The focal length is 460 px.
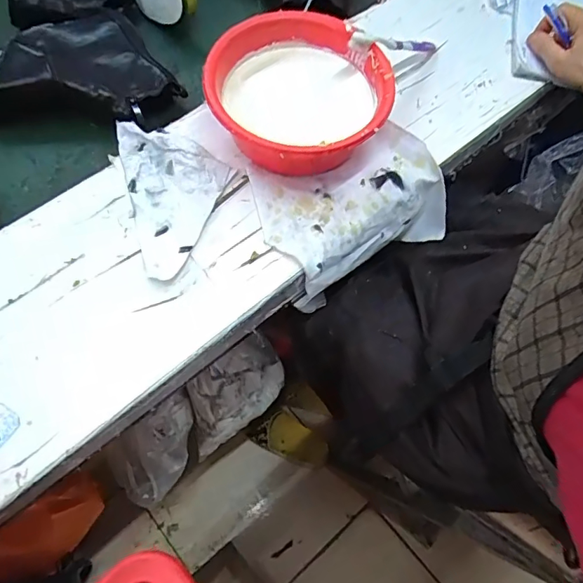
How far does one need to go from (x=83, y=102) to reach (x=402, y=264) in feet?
1.437

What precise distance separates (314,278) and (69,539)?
2.127 ft

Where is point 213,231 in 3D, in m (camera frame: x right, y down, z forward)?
(-0.081, -0.063, 0.481)

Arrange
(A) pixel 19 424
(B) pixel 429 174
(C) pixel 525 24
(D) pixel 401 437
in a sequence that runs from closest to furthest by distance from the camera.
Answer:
(A) pixel 19 424 < (D) pixel 401 437 < (B) pixel 429 174 < (C) pixel 525 24

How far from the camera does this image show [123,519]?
1.030 m

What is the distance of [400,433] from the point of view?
47.0 cm

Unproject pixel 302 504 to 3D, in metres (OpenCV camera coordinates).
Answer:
(0.024, 0.492, 1.064)

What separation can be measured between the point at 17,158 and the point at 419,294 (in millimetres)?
507

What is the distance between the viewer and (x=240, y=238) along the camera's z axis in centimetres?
48.0

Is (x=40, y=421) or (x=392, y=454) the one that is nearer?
(x=40, y=421)

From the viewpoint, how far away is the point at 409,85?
577mm

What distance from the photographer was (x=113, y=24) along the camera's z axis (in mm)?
574

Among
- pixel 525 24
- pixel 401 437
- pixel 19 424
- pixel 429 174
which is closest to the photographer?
pixel 19 424

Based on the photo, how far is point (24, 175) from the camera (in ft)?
1.780

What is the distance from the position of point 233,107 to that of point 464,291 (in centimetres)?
32.0

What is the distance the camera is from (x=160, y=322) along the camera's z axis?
440mm

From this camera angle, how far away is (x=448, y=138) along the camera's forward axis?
1.782 feet

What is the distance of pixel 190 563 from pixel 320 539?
0.295 meters

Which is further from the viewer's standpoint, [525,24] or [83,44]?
[525,24]

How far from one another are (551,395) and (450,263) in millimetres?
310

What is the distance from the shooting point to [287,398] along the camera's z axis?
1.127 metres

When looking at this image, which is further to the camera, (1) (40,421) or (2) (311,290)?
(2) (311,290)

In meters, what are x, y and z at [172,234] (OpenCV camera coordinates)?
(-0.122, -0.058, 0.470)
